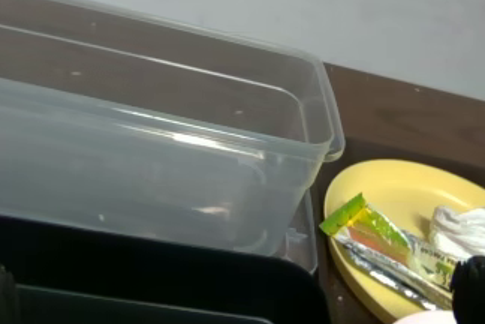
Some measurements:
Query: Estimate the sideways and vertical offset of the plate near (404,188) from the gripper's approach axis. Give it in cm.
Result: 15 cm right, 16 cm down
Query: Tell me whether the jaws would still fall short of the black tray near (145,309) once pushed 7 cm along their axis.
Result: Yes
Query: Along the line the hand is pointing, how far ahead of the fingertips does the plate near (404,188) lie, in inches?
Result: Approx. 11 in
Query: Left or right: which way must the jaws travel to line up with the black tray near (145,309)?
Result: Left
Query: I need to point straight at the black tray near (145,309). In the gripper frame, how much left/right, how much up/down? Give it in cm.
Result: 5 cm left, 14 cm down
